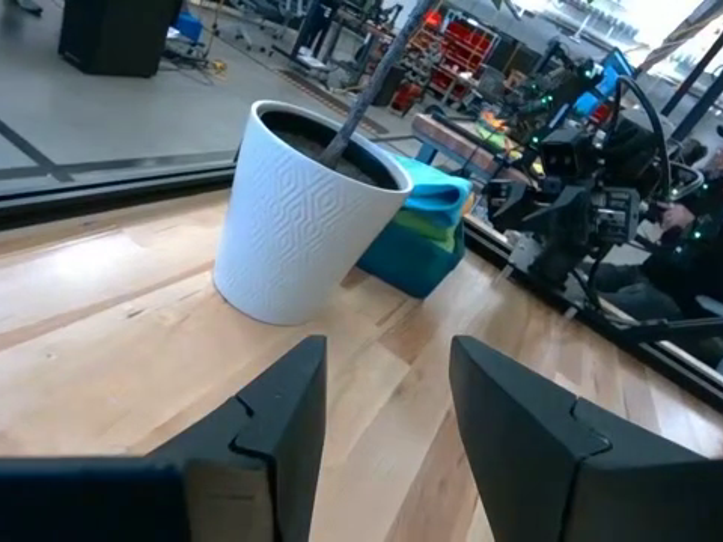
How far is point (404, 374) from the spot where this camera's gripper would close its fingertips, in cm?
31.3

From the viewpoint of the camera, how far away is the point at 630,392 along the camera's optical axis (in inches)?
23.66

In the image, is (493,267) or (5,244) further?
(493,267)

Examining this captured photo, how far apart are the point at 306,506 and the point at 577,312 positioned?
722mm

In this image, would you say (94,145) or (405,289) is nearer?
(405,289)

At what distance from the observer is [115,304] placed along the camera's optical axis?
0.322 meters

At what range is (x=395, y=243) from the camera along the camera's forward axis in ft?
1.694

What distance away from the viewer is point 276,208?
1.073ft

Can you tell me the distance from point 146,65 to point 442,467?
3.838 metres

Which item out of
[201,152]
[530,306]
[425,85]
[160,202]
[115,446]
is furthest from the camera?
[425,85]

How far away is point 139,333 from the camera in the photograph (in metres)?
0.312

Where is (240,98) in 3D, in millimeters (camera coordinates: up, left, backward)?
(1490, 1050, -4194)

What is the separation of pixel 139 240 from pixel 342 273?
16.7 cm

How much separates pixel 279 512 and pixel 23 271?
32.1 cm

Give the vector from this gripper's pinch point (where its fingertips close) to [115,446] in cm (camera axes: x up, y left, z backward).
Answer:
(-7.0, 13.4, -13.5)

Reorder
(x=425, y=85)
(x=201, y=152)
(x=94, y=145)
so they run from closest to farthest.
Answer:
(x=94, y=145) < (x=201, y=152) < (x=425, y=85)

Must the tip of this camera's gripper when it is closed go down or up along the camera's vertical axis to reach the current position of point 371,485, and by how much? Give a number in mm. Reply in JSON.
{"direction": "down", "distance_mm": 114}

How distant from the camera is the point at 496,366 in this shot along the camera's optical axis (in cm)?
8.8

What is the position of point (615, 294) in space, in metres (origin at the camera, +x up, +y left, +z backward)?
(-0.035, -0.379, -0.734)

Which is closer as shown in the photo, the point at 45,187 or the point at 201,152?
the point at 45,187

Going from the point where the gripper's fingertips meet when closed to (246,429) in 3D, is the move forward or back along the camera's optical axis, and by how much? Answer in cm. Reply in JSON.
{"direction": "back", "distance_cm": 4.6}

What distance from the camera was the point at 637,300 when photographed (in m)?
0.717

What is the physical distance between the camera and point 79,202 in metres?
0.382

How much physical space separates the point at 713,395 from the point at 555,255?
29.5 cm

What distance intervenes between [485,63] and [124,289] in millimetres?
4720

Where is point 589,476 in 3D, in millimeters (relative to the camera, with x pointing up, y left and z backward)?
(-24, -26, -57)

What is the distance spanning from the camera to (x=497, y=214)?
25.22 inches
